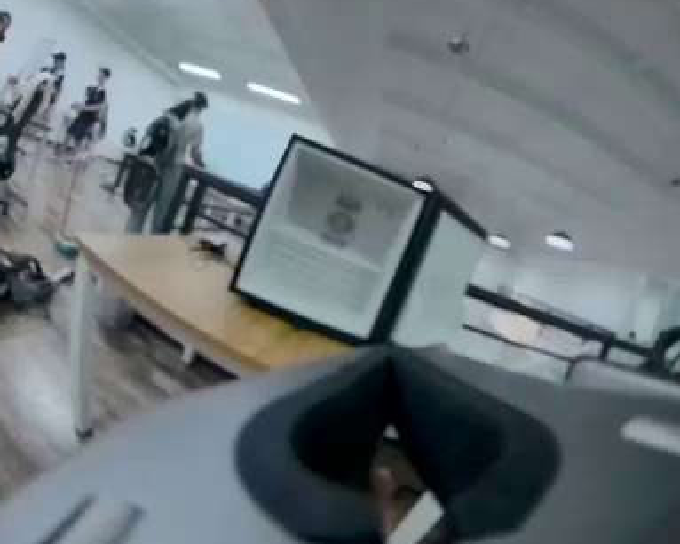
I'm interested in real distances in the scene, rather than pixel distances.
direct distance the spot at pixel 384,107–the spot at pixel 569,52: 3.01 meters
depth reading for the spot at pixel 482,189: 4.54 meters
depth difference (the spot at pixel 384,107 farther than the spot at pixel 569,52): 2.46 meters
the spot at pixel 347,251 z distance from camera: 0.90 meters
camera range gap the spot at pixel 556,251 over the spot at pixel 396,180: 3.67 meters
